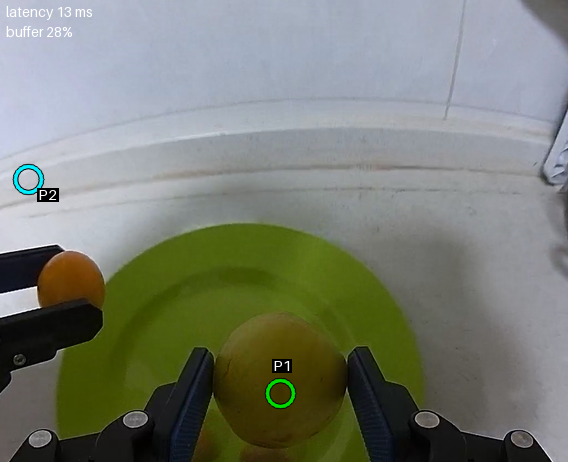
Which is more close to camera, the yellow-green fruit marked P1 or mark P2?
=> yellow-green fruit marked P1
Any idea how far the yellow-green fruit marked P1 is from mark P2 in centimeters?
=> 38.3
